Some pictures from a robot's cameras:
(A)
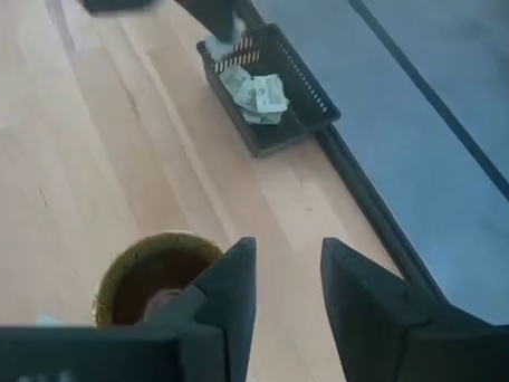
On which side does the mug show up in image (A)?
left
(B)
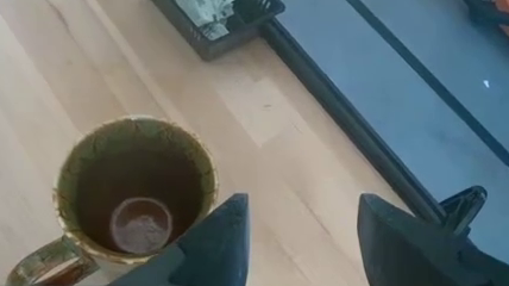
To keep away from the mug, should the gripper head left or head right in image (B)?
right
